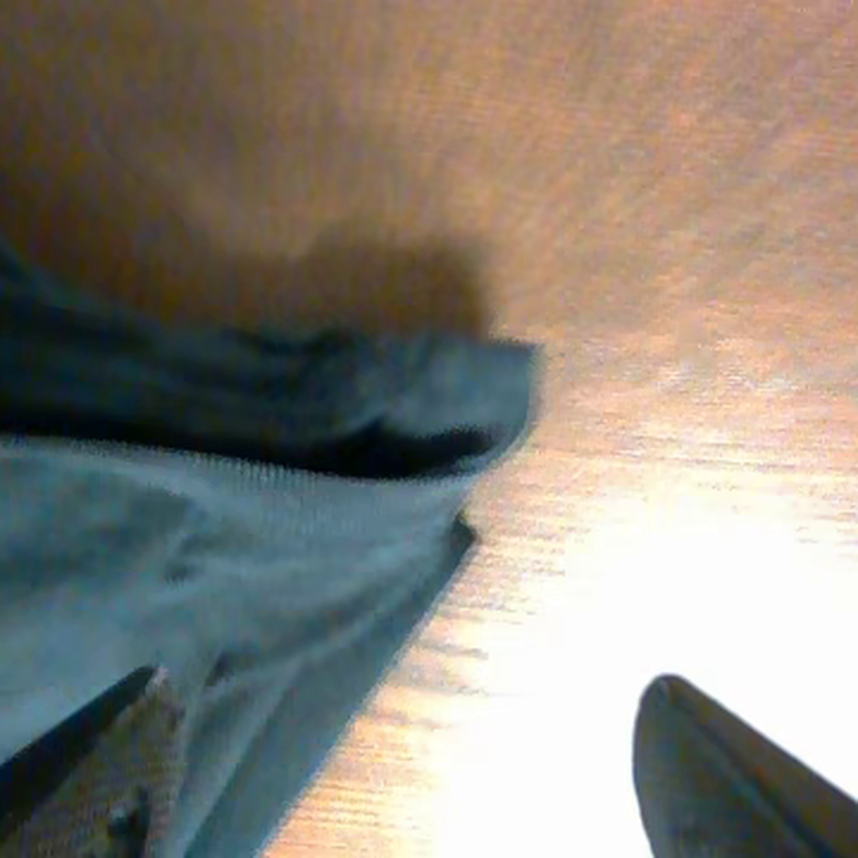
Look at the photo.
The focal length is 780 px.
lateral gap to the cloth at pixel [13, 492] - 0.087 m left
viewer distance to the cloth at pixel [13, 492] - 0.170 m
